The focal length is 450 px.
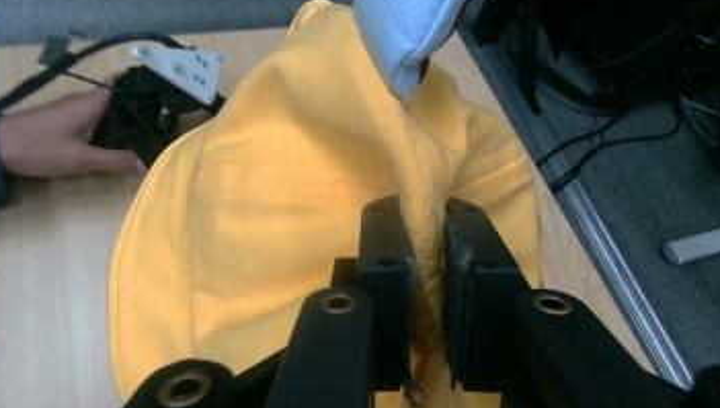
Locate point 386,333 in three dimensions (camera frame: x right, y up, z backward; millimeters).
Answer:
(5, -23, -78)

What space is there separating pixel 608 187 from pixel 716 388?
1549 millimetres

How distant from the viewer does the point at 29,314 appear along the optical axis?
369 mm

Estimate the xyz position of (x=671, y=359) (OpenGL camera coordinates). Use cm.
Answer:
(83.4, -41.7, -114.6)

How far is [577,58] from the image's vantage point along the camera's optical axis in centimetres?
163.4

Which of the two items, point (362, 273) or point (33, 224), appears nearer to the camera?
point (362, 273)

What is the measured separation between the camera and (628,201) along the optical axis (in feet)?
4.565

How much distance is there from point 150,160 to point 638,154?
5.248 feet

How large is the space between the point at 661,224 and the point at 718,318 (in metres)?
0.310

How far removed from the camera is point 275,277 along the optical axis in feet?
0.428

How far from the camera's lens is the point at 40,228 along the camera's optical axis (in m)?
0.404

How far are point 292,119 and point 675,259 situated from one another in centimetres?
150.3

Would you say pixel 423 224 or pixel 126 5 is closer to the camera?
pixel 423 224

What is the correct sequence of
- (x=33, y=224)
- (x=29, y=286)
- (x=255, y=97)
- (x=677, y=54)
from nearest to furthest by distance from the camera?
(x=255, y=97) < (x=29, y=286) < (x=33, y=224) < (x=677, y=54)

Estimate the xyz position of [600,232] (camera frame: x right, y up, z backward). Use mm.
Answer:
(717, -86, -1301)

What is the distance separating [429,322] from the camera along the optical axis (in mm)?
92

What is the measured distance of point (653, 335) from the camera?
1.172 m

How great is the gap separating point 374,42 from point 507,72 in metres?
1.628

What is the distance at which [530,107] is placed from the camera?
150.6 centimetres

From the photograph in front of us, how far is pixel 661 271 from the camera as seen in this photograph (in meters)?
1.284

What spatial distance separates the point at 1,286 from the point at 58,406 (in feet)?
0.375

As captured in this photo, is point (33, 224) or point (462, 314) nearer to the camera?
point (462, 314)

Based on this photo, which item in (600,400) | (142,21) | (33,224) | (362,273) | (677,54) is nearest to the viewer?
(600,400)
